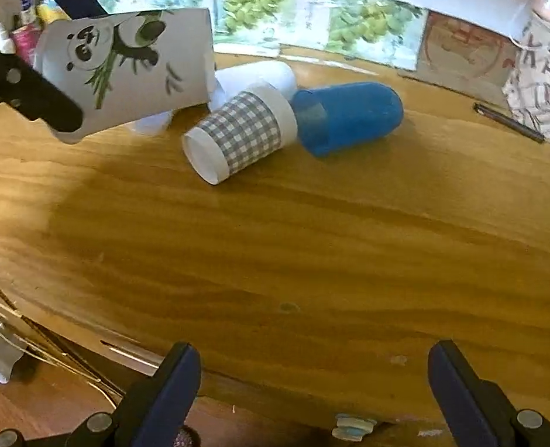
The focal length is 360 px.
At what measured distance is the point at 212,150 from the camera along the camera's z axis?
0.928 ft

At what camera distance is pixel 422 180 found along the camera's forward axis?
0.330 metres

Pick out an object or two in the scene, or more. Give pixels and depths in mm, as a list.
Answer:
- panda cup [129, 72]: 147 mm

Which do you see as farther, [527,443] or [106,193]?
[106,193]

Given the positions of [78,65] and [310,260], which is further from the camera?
[310,260]

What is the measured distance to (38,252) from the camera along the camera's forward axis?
0.271 metres

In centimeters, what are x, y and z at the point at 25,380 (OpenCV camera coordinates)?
(-79.7, 46.0, 84.7)

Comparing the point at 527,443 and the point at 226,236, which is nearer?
the point at 527,443

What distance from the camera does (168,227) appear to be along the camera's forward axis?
288 mm

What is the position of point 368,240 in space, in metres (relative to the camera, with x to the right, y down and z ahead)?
(0.074, 0.013, 0.280)

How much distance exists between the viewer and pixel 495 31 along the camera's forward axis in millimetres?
441

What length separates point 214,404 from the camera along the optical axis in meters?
0.848

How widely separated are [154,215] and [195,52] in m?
0.175

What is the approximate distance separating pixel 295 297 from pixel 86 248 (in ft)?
0.585

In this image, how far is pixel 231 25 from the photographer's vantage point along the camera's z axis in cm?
58.8

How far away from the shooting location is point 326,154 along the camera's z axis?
35.1 cm

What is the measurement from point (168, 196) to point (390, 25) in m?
0.452

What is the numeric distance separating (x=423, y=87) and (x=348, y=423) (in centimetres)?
45.1
